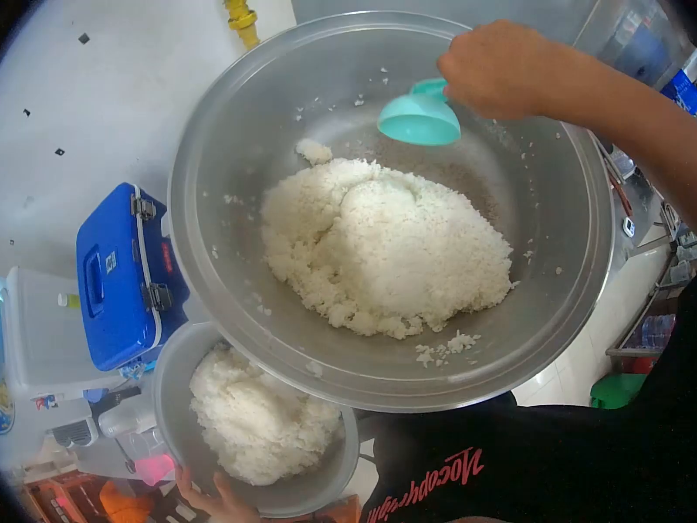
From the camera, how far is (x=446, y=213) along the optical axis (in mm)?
316

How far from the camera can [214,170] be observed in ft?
0.921

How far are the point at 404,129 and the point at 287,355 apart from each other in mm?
269

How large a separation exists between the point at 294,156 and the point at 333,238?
0.196 m

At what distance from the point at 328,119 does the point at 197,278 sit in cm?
35.7

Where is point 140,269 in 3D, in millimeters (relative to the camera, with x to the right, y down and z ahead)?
(-336, 10, 334)

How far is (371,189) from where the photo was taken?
318 millimetres

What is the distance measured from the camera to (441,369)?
7.90 inches

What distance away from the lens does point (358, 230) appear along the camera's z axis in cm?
32.8

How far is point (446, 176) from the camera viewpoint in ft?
1.407

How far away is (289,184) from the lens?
0.361 metres

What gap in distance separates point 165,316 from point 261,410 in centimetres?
21.2

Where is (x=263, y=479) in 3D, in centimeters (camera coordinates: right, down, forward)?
(-15.6, 38.6, 34.2)

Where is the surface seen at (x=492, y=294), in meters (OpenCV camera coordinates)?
(0.193, 0.043, 0.321)

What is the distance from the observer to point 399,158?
438mm

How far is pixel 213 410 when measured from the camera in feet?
1.132

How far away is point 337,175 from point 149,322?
0.355 meters

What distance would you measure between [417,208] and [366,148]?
20.1 cm
